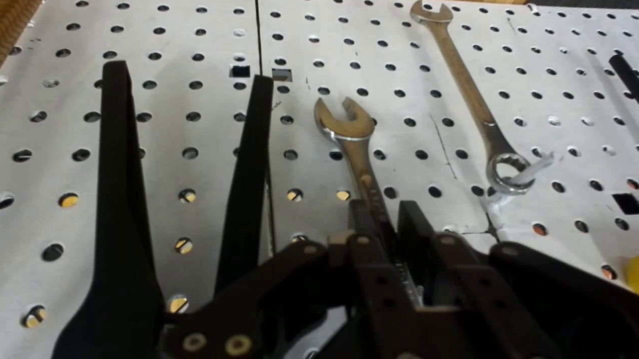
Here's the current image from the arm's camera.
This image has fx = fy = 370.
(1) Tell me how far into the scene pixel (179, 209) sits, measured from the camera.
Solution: The distance between the lens and pixel (179, 209) is 17.4 cm.
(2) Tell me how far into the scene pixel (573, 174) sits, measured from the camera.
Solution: The distance between the lens and pixel (573, 174) is 22.0 cm.
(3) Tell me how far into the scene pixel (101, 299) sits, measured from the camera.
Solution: The distance between the lens and pixel (101, 299) is 11.6 cm.
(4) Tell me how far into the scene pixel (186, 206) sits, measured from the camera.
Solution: The distance between the lens and pixel (186, 206) is 17.6 cm.
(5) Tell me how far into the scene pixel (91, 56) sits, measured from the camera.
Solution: The distance between the lens and pixel (91, 56) is 22.2 cm.
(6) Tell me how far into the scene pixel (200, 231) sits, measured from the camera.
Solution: The distance between the lens and pixel (200, 231) is 17.0 cm.
